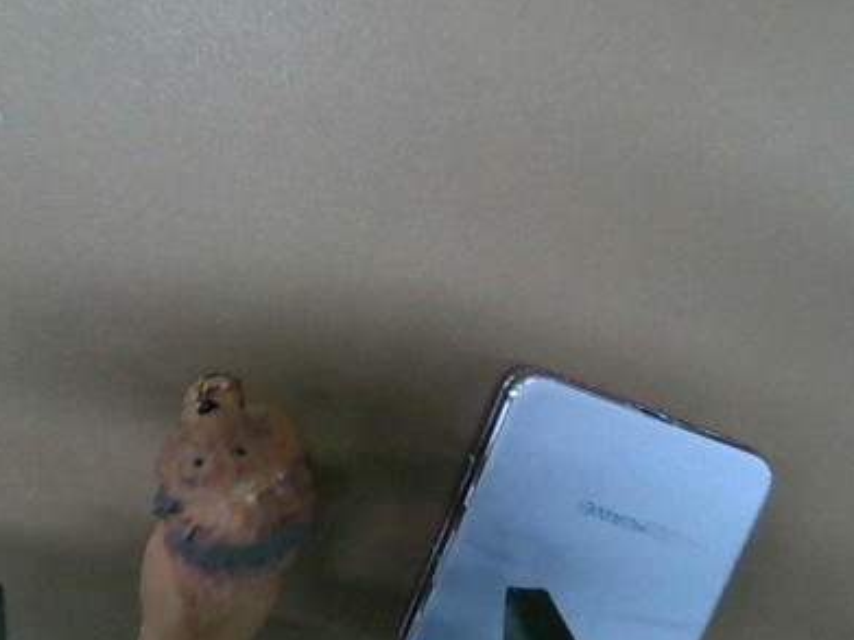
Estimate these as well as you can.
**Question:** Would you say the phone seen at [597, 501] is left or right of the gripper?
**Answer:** right

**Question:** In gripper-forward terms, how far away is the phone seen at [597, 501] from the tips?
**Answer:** ~0.053m

